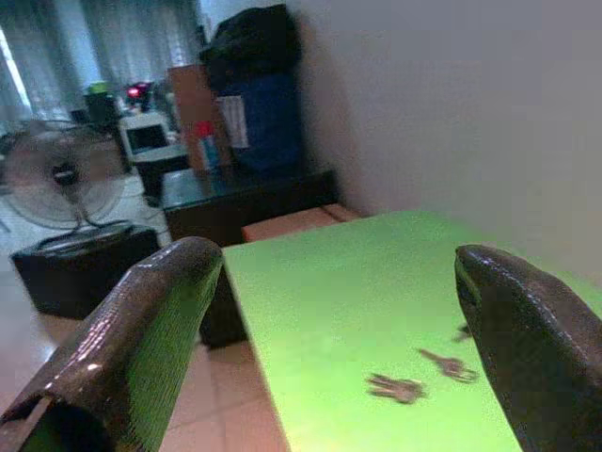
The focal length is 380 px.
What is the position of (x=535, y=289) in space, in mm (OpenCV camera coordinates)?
(43, 12, 72)

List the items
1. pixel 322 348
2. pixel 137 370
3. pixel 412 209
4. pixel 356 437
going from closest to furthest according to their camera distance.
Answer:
pixel 137 370
pixel 356 437
pixel 322 348
pixel 412 209

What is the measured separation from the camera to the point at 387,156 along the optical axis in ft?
2.94

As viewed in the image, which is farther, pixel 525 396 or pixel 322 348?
pixel 322 348

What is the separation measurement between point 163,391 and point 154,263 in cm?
2.5

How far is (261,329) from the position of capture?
500mm

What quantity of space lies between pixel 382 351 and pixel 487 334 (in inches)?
14.83

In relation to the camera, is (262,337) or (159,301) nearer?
(159,301)

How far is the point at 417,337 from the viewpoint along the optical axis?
1.496 ft

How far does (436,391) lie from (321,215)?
774 mm

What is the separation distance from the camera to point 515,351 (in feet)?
0.25

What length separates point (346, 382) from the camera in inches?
15.86

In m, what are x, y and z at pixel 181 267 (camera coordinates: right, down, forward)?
(-0.027, 0.009, 0.082)

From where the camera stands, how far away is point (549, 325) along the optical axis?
69mm

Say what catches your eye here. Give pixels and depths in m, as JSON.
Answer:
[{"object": "keys", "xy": [395, 386], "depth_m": 0.392}]

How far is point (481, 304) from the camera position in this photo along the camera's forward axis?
0.285 feet

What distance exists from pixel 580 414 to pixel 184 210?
105.8 cm

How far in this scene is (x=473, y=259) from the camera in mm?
95
